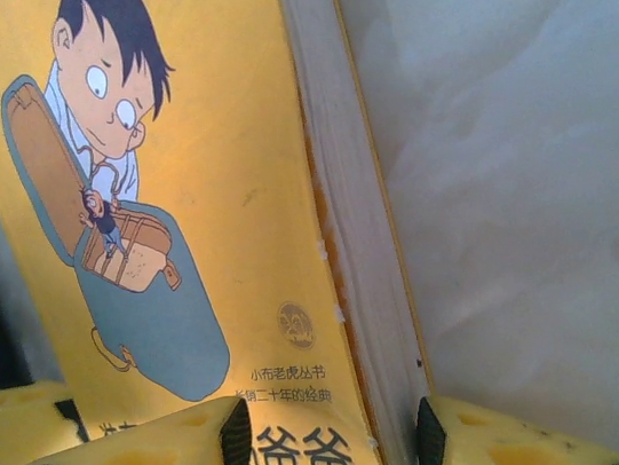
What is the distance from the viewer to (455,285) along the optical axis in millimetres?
89

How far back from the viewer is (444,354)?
0.309 ft

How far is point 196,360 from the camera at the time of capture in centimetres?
10.8

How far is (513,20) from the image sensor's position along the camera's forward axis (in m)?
0.071

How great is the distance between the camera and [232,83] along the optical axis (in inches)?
3.15

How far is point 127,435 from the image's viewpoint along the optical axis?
0.073 meters

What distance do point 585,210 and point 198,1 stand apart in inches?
2.95

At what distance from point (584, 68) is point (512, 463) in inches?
2.46

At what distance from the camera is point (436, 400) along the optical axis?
84mm

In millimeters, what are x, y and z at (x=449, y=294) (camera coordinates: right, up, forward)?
(28, -13, 90)

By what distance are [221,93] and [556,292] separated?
7.0 centimetres

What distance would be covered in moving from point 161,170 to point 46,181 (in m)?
0.053

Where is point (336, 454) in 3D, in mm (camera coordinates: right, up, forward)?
(5, -44, 87)

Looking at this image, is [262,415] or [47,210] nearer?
[262,415]

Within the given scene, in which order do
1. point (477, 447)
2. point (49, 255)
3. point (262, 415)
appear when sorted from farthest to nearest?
point (49, 255), point (262, 415), point (477, 447)

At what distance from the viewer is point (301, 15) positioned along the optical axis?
0.245ft

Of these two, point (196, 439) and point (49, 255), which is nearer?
point (196, 439)

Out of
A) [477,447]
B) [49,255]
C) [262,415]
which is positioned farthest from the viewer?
[49,255]

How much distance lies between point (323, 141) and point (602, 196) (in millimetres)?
46

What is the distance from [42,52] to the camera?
0.359 ft

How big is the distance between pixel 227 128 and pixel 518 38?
0.052 m

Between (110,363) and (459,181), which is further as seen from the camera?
(110,363)

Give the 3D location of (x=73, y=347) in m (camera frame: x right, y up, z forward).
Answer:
(-0.078, -0.038, 0.152)
